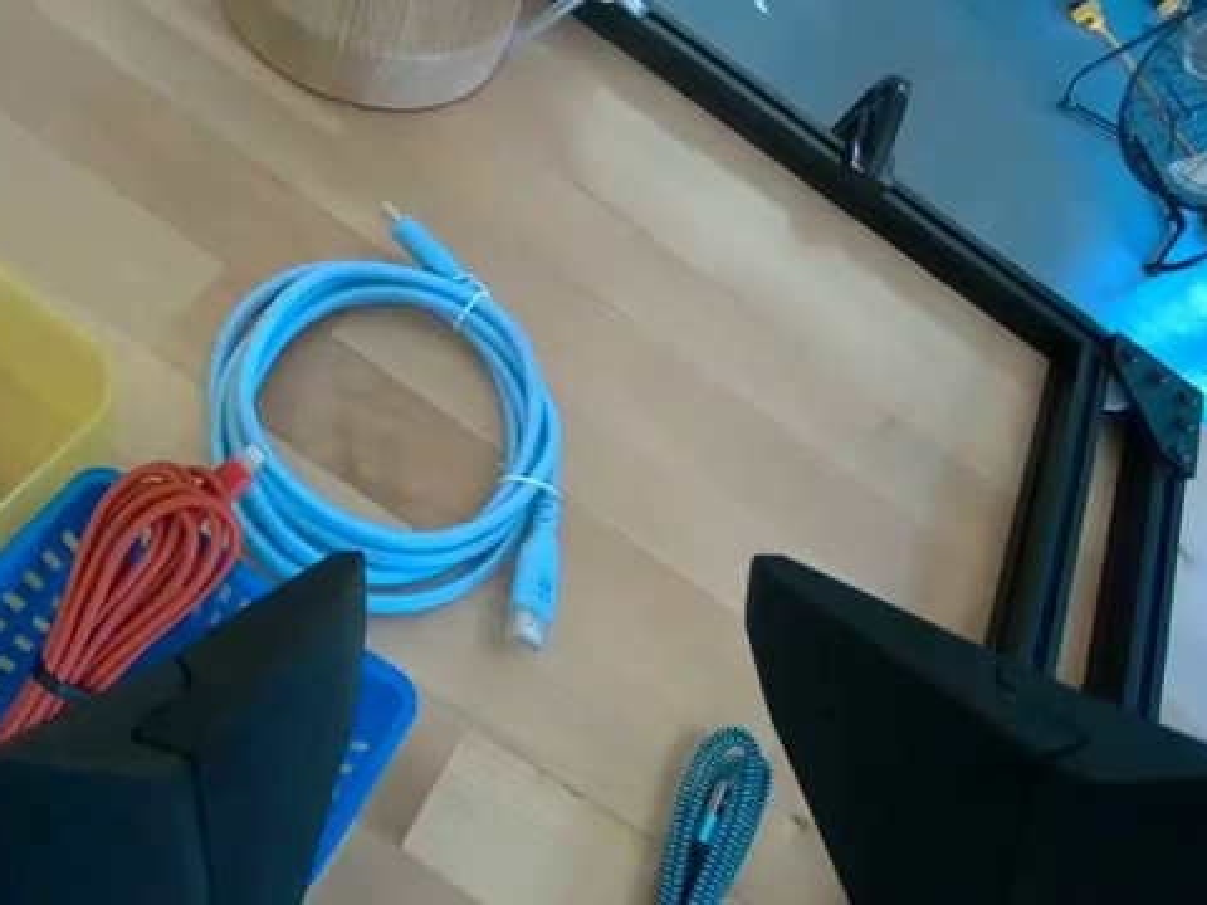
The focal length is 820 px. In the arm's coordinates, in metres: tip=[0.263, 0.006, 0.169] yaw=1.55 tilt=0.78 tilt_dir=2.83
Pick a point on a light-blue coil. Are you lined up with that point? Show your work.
Light-blue coil: pixel (393, 453)
Where the gripper would land if lowered straight down: (395, 688)
Error right in the image ~ 0.004 m
Error up in the image ~ 0.092 m
Image right, in the arm's axes = (cos(yaw), sin(yaw)) = (cos(1.55), sin(1.55)) = (0.021, 1.000)
Image up, in the arm's axes = (-sin(yaw), cos(yaw)) = (-1.000, 0.021)
Move = error right * image right + error up * image up = 0.004 * (0.021, 1.000) + 0.092 * (-1.000, 0.021) = (-0.092, 0.006) m
New position = tip + move = (0.263, 0.006) + (-0.092, 0.006) = (0.171, 0.012) m
Distance to move = sqrt((-0.092)**2 + 0.006**2) = 0.092 m
Lined up (within 0.02 m)? 0.092 >= 0.02, so no
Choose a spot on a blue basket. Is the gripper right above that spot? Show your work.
Blue basket: pixel (18, 667)
Where the gripper would land if lowered straight down: (395, 688)
Error right in the image ~ -0.099 m
Error up in the image ~ 0.003 m
Image right, in the arm's axes = (cos(yaw), sin(yaw)) = (cos(1.55), sin(1.55)) = (0.021, 1.000)
Image up, in the arm's axes = (-sin(yaw), cos(yaw)) = (-1.000, 0.021)
Move = error right * image right + error up * image up = -0.099 * (0.021, 1.000) + 0.003 * (-1.000, 0.021) = (-0.005, -0.099) m
New position = tip + move = (0.263, 0.006) + (-0.005, -0.099) = (0.258, -0.093) m
Distance to move = sqrt((-0.005)**2 + (-0.099)**2) = 0.099 m
Lined up (within 0.02 m)? 0.099 >= 0.02, so no
